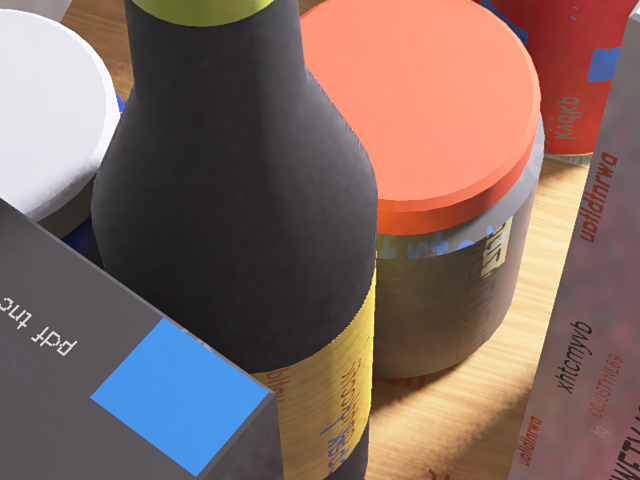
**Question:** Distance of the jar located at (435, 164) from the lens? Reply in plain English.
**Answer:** The camera is 14.4 inches from the jar located at (435, 164).

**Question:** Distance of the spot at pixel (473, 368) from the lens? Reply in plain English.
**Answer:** The camera is 17.4 inches from the spot at pixel (473, 368).

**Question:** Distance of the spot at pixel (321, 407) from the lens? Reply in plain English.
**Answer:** The camera is 13.6 inches from the spot at pixel (321, 407).

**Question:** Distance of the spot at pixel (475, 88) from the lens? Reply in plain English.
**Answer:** The camera is 14.8 inches from the spot at pixel (475, 88).

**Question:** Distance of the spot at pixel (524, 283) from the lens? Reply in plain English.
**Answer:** The camera is 18.0 inches from the spot at pixel (524, 283).

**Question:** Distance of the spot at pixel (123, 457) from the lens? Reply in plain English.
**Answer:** The camera is 8.8 inches from the spot at pixel (123, 457).

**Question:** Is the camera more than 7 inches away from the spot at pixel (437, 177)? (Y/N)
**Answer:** Y

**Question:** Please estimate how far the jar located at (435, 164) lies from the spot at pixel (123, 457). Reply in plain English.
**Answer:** 6.3 inches or so.

